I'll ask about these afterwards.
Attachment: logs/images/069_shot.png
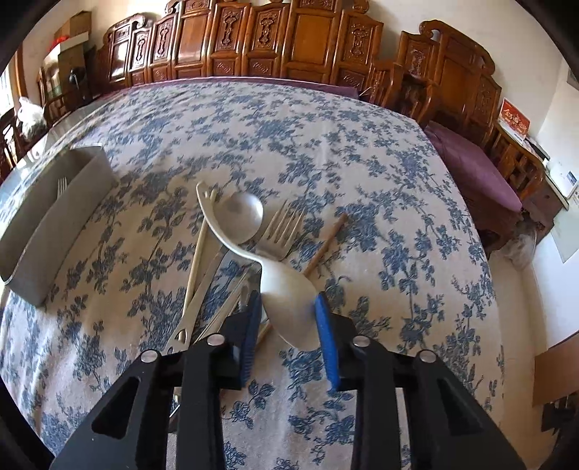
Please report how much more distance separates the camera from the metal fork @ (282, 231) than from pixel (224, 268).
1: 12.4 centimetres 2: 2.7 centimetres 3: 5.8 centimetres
2

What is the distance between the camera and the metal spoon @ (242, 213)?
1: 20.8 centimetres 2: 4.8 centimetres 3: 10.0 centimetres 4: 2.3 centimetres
1

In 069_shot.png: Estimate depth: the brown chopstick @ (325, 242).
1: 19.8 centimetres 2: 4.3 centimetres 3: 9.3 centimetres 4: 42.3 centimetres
1

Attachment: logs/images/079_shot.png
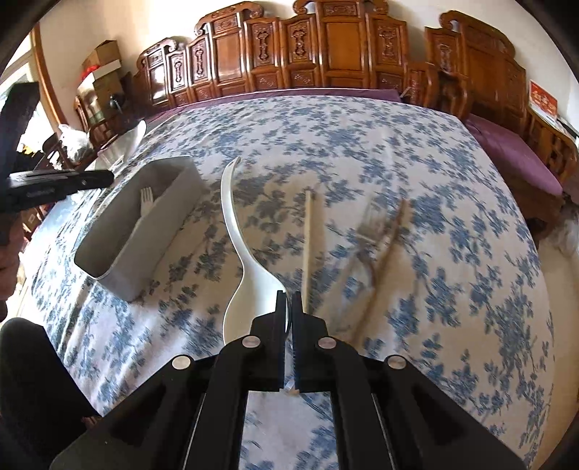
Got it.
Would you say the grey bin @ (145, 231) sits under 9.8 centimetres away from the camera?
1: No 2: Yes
1

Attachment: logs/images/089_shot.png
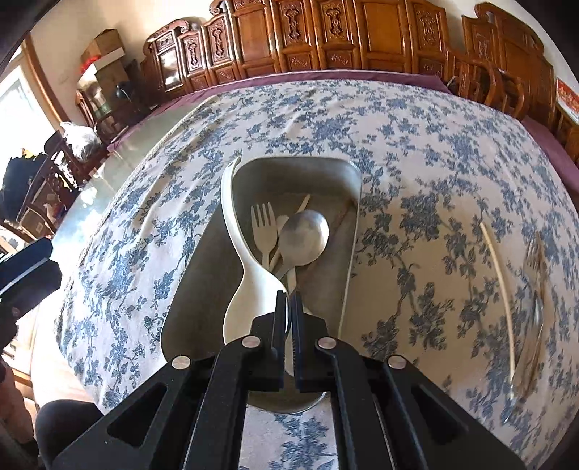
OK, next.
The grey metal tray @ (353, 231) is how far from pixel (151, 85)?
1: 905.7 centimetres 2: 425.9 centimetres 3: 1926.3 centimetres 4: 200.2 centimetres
4

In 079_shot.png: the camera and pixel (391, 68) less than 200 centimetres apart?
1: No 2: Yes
2

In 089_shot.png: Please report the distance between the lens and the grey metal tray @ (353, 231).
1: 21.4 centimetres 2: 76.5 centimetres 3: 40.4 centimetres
1

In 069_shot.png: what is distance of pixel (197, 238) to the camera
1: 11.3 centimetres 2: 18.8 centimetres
2

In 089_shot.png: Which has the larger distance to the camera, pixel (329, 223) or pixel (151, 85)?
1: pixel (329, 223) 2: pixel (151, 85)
2

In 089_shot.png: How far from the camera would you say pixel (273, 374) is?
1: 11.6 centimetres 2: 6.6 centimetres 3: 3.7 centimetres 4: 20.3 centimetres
2

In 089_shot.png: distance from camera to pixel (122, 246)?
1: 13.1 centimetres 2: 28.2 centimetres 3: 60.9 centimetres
2

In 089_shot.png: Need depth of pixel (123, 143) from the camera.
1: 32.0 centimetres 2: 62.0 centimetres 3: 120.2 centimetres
2

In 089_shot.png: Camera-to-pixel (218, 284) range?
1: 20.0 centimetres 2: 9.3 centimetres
1

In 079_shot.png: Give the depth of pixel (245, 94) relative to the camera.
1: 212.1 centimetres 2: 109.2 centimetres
2

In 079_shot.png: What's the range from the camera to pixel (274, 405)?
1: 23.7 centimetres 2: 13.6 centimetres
2

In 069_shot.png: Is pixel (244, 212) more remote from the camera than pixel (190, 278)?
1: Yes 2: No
1

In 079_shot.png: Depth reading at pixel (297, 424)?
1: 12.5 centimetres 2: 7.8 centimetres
1

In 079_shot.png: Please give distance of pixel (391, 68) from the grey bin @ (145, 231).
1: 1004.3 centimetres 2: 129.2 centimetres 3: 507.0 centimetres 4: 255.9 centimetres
2

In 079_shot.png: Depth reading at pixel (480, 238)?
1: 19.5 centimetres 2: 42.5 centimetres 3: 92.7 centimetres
1

